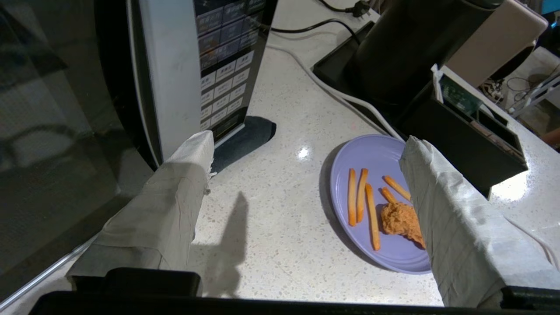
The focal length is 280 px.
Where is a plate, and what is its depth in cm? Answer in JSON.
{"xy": [372, 152], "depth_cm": 38.3}
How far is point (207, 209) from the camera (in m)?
0.310
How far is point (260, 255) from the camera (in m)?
0.302
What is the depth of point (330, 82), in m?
0.434
